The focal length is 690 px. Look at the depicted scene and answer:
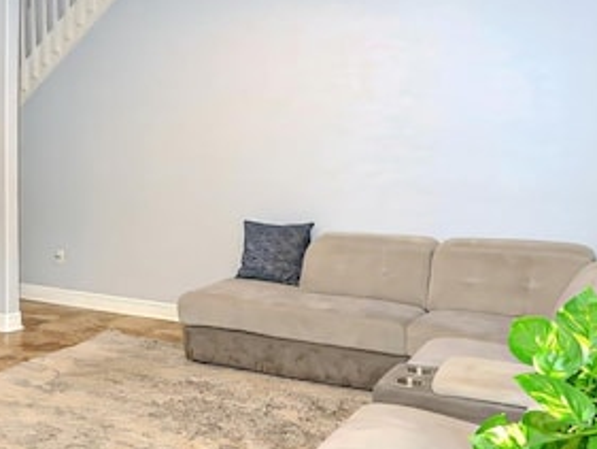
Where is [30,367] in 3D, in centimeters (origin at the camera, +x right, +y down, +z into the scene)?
(-167, 89, 417)

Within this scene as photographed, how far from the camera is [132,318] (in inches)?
223

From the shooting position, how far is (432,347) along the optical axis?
11.2ft

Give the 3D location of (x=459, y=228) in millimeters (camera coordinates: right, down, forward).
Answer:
(1009, 12, 4808)

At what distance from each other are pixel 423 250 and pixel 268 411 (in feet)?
5.10

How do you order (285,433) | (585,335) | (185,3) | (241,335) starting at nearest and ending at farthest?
(585,335) < (285,433) < (241,335) < (185,3)

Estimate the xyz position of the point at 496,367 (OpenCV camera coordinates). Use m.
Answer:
(0.71, 0.52, 2.85)

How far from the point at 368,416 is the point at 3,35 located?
3971 mm

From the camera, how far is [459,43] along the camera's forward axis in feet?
15.5

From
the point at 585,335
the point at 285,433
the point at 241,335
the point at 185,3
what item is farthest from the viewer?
the point at 185,3

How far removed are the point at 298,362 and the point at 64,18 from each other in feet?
12.1

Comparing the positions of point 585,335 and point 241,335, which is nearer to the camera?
point 585,335

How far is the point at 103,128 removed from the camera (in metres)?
5.78

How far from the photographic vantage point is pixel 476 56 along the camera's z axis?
469 centimetres

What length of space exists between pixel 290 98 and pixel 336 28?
60cm

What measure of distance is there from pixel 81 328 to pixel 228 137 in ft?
6.13

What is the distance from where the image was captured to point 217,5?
17.3 ft

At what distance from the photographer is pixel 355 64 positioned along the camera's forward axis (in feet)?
16.3

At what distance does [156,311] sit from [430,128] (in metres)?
2.60

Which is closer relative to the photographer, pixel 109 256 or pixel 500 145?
pixel 500 145

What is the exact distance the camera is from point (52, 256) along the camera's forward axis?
610 cm

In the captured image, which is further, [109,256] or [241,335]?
[109,256]

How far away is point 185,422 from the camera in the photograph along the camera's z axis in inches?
137
